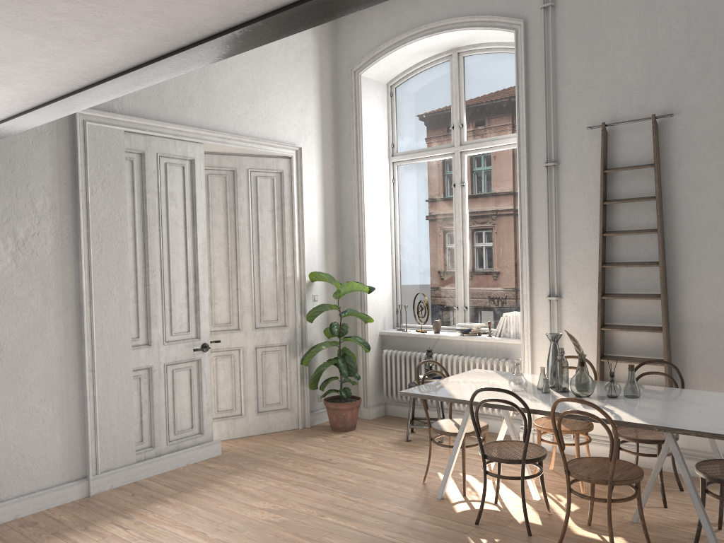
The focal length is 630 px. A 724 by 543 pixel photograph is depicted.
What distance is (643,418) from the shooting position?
3561 mm

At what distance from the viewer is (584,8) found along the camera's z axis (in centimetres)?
523

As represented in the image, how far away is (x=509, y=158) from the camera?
625cm

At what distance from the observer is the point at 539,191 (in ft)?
18.1

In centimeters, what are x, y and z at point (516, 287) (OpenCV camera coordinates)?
(154, 10, 625)

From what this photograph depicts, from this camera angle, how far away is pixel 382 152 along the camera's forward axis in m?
7.04

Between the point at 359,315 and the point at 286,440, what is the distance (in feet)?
4.77

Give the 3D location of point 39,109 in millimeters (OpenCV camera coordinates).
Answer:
(-1478, -766, 2877)

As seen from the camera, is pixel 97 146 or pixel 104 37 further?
pixel 97 146

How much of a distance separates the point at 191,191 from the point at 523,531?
3808 millimetres

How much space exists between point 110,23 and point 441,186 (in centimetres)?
510

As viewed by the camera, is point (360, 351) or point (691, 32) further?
point (360, 351)

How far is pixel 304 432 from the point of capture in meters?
6.38

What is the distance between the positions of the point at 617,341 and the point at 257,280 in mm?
3398

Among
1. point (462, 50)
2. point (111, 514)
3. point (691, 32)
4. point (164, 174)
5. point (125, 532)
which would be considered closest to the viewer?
point (125, 532)

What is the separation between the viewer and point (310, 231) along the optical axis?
21.9ft

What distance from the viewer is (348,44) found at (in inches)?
270

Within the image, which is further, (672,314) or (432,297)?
(432,297)

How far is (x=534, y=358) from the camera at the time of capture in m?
5.61

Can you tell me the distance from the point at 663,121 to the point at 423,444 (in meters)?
3.42

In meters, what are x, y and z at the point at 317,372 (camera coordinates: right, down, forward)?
(-0.46, 0.99, 6.46)

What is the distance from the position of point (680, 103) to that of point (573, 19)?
1176 mm

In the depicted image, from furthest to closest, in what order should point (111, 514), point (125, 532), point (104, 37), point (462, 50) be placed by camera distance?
point (462, 50) → point (111, 514) → point (125, 532) → point (104, 37)
